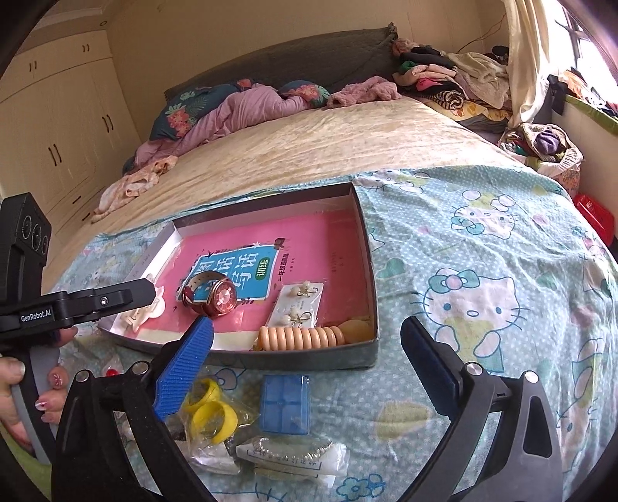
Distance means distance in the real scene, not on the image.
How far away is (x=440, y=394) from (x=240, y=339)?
0.167m

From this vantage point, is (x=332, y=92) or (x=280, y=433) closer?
(x=280, y=433)

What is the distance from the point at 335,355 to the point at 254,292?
0.121 metres

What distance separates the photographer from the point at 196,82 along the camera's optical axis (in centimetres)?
157.7

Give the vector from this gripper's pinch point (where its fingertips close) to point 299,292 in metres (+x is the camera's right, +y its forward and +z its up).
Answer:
(-0.008, 0.073, 0.003)

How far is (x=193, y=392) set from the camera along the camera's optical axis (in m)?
0.146

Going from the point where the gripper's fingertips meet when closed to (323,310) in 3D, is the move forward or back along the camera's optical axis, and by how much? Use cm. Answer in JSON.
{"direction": "forward", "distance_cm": 6.6}

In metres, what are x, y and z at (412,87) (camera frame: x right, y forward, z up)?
(0.695, 1.167, 1.091)

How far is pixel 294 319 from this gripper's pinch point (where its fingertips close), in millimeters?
53

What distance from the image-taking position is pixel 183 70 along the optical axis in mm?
1576

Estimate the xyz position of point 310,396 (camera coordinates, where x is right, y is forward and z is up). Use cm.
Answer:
(0.2, 14.8, -10.2)

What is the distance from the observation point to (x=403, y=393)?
128 mm

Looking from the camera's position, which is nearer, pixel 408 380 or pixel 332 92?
pixel 408 380

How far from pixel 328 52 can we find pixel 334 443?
2066 mm

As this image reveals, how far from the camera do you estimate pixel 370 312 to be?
166 millimetres

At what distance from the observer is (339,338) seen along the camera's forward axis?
14.8 centimetres

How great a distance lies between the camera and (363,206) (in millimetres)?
311

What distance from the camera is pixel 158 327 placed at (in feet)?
0.719

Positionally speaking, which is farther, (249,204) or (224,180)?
(224,180)

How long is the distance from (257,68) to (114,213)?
156.0cm

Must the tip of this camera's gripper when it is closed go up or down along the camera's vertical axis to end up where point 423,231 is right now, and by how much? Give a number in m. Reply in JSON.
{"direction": "up", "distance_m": 0.061}

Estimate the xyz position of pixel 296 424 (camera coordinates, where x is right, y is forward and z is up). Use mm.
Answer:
(-6, 118, -105)

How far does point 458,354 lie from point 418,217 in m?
0.175

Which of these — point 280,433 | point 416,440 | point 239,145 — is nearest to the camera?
point 416,440

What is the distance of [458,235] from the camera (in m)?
0.222

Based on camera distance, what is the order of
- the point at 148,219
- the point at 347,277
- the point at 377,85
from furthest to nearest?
the point at 377,85 > the point at 148,219 > the point at 347,277

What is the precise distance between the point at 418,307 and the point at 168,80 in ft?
9.115
